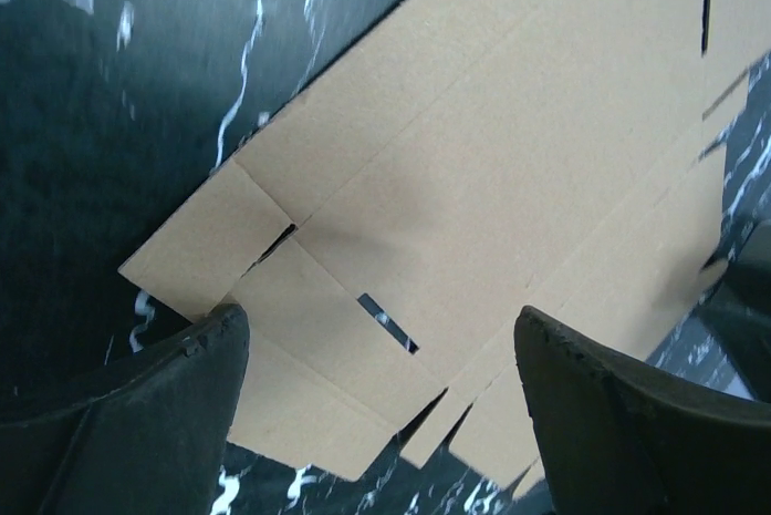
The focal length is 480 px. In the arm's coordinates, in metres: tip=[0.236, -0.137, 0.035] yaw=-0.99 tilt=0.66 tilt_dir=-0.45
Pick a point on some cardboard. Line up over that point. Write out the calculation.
Cardboard: at (483, 172)
Where the gripper would land: (343, 276)
Error right in the image ~ 0.061 m
Error up in the image ~ 0.025 m
Image right, in the arm's axes = (cos(yaw), sin(yaw)) = (cos(-0.99), sin(-0.99)) = (0.549, -0.836)
Image up, in the arm's axes = (-sin(yaw), cos(yaw)) = (0.836, 0.549)
Move = error right * image right + error up * image up = 0.061 * (0.549, -0.836) + 0.025 * (0.836, 0.549) = (0.054, -0.037) m
Target = tip + move = (0.236, -0.137) + (0.054, -0.037) = (0.290, -0.174) m
Length of the move = sqrt(0.054**2 + (-0.037)**2) = 0.065 m
Already lined up (within 0.02 m)? 0.065 >= 0.02, so no
